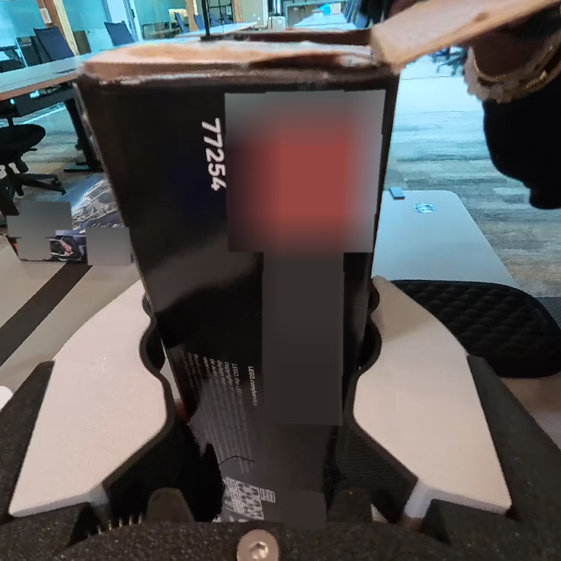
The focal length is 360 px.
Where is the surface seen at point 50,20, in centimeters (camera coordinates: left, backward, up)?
(235.6, -369.0, 260.3)

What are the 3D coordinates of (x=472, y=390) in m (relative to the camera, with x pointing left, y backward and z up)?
(-0.041, -0.080, -0.025)

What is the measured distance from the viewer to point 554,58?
0.27 metres

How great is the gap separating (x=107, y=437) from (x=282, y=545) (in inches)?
1.55

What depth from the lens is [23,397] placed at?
0.245 feet

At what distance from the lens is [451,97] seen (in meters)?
4.38

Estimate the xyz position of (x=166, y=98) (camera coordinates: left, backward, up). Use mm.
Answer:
(20, -62, 31)

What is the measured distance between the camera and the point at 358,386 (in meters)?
0.08

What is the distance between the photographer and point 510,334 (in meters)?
0.35

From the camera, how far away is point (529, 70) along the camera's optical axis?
278 mm

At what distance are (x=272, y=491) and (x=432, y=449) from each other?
0.07m

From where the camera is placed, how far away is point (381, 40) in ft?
0.24

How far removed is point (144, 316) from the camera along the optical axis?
0.332 feet

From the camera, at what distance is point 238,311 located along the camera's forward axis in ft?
0.28
